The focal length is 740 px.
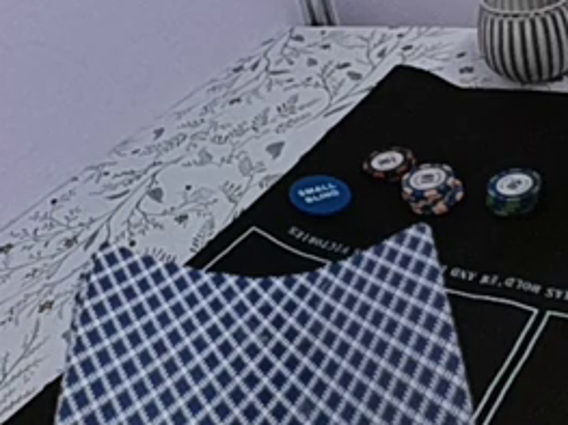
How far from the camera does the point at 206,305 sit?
0.119 m

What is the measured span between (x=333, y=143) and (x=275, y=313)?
1.746ft

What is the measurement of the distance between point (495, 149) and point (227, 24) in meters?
0.435

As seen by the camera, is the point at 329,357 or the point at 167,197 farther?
the point at 167,197

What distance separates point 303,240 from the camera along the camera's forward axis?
543mm

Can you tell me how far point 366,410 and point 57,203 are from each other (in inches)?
25.98

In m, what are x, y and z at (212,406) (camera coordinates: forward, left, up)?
(0.101, 0.010, -0.027)

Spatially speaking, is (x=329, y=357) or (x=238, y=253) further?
(x=238, y=253)

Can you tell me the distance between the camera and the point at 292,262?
0.520m

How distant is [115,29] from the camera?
75.7 cm

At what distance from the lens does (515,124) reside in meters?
0.595

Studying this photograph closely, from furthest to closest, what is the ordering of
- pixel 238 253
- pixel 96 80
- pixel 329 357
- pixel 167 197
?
pixel 96 80, pixel 167 197, pixel 238 253, pixel 329 357

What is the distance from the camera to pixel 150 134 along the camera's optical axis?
79.0 centimetres

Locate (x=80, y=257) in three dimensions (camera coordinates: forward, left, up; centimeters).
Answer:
(61.5, 17.3, -4.1)

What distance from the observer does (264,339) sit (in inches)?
4.41

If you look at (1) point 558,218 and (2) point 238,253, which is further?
(2) point 238,253

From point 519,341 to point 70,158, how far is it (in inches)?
20.09

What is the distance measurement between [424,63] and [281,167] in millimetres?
213

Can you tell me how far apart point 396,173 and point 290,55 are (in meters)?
0.342

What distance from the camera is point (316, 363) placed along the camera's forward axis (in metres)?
0.106

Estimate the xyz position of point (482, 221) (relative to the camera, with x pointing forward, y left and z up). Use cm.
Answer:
(50.6, -13.9, -0.8)

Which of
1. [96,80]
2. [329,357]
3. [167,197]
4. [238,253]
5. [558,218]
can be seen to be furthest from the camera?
[96,80]

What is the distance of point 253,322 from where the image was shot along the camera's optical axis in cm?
11.5
